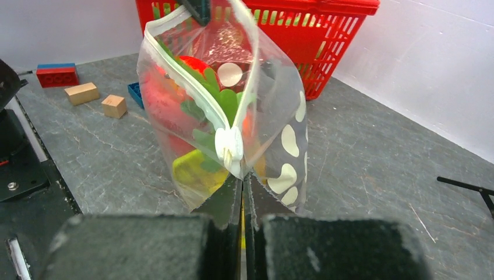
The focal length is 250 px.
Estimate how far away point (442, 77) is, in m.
0.59
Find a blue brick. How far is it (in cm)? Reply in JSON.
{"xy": [59, 65], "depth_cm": 50.9}
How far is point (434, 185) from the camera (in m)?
0.48
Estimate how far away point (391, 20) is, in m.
0.62
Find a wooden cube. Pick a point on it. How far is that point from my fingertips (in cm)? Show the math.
Where the fingertips would meet: pixel (243, 169), depth ≈ 15.0 cm
Wooden cube: pixel (113, 103), depth ≈ 45.6 cm
Forward = object depth - fingertip depth = 45.6 - 15.0 = 30.6 cm
Right of the fingertips ≈ -23.8 cm
Down from the fingertips ≈ -8.5 cm
Distance = √(forward² + right² + down²) = √(30.6² + (-23.8)² + (-8.5)²) = 39.7 cm
